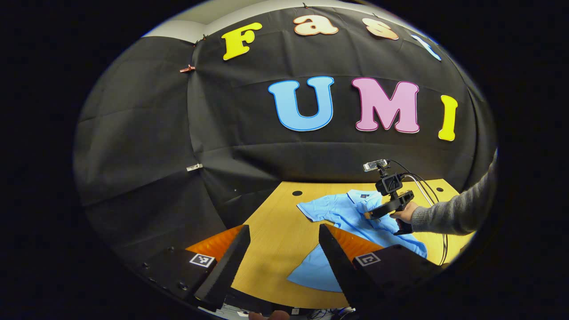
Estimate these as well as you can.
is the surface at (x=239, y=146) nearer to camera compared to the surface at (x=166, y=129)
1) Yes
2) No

2

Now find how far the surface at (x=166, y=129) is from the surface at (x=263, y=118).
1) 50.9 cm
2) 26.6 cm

1

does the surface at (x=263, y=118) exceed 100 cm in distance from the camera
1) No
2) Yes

1

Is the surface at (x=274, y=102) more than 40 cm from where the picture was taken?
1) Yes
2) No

1

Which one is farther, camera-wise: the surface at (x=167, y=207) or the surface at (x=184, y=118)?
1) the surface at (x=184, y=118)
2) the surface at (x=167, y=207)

1

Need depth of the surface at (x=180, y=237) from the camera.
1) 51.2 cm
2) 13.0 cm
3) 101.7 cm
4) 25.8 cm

1

